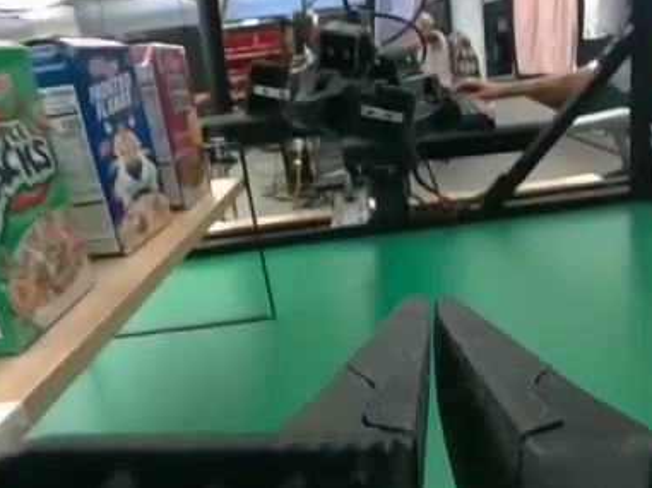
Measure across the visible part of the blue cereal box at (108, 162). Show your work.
Physical span ≈ 12.4 cm
Endpoints: (76, 37), (132, 251)
Span in pixels = sqrt((132 - 76)^2 + (251 - 37)^2) = 221 px
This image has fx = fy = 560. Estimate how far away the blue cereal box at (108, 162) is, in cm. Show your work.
Depth = focal length * physical span / span in pixels = 560 * 12.4 / 221 = 31.4 cm
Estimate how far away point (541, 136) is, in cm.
75.3
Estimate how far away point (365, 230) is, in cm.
77.0
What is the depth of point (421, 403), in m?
0.067
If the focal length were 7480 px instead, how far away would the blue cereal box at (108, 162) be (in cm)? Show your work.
Depth = focal length * physical span / span in pixels = 7480 * 12.4 / 221 = 419.7 cm
